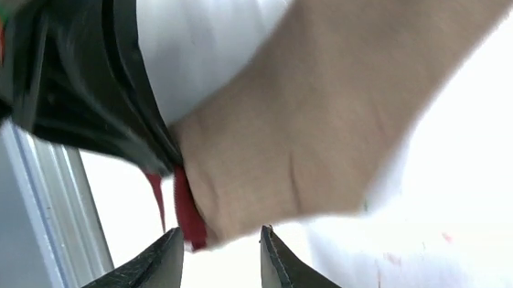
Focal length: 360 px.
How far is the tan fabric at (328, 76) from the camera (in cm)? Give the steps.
Physical span ~ 8.0 cm
Endpoints: (277, 30), (399, 139)
Span in pixels = sqrt((399 - 277)**2 + (139 - 30)**2) = 164 px
Depth = focal length * physical span / span in pixels = 360 * 8.0 / 164 = 17.6 cm
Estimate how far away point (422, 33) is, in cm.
14.8
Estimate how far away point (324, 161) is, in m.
0.18
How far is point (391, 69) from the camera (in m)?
0.16
